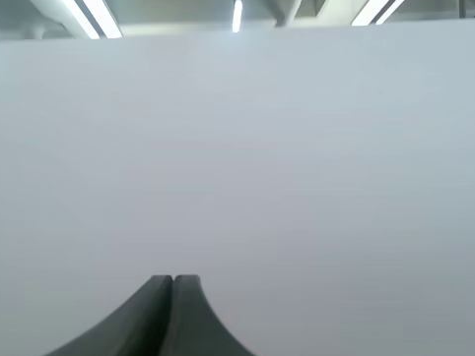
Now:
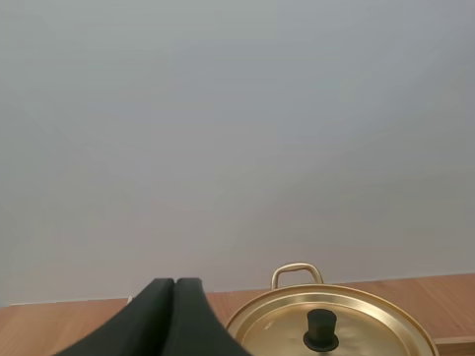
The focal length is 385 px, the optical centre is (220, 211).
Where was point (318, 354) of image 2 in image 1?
out of view
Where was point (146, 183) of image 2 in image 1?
out of view
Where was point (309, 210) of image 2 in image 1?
out of view
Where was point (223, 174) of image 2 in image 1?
out of view
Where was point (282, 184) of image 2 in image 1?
out of view
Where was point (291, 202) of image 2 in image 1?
out of view
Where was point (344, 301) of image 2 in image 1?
out of view
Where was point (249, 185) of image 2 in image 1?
out of view
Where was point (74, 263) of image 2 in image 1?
out of view
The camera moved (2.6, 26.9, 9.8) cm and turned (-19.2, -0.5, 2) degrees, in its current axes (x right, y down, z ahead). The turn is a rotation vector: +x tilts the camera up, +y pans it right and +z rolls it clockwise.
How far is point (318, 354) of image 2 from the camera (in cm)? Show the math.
Same point in image 1: out of view, so can't triangulate
Depth ≈ 29.8 cm
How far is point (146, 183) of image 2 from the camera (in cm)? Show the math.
Same point in image 1: out of view, so can't triangulate
Depth ≈ 48.0 cm
